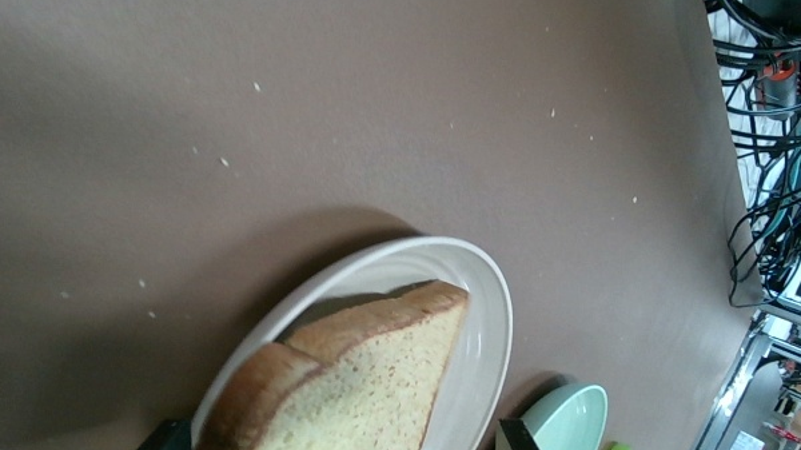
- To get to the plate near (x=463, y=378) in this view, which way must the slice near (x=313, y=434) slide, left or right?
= right
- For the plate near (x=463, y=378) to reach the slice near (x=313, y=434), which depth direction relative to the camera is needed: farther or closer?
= closer
